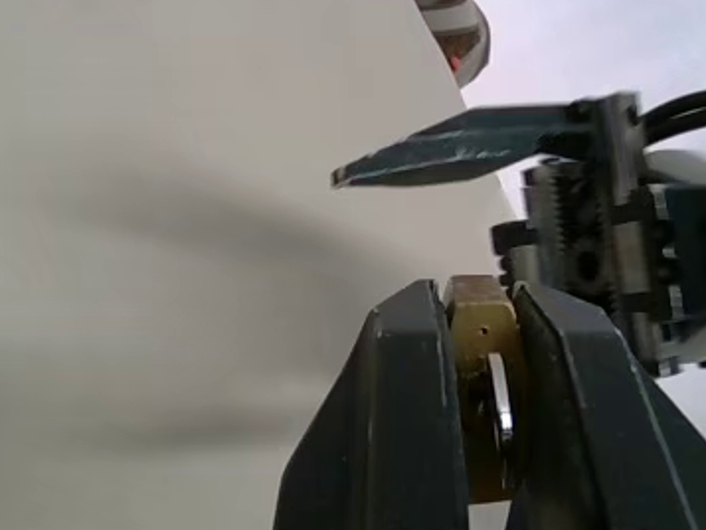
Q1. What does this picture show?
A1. A dark gripper holds a brass-coloured block with a silvery metal part above a pale surface, with another robotic gripper nearby on the right.

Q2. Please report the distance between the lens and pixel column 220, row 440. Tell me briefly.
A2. Estimated at 9.6in.

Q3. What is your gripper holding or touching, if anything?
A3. It is holding a brass-coloured block with a silvery metal part, which looks like a padlock.

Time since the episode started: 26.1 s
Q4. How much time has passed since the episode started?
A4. 26.1 seconds

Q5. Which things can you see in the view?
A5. Dark gripper jaws, a brass-coloured block with a silvery part, a second gripper with black cables, a pale surface and a partly visible whitish and brown object at the top.

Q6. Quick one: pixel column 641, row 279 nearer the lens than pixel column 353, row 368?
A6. no

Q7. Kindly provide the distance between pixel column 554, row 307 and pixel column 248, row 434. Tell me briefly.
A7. Around 7.3in.

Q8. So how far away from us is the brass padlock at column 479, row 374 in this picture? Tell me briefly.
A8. Its depth is about 3.4in.

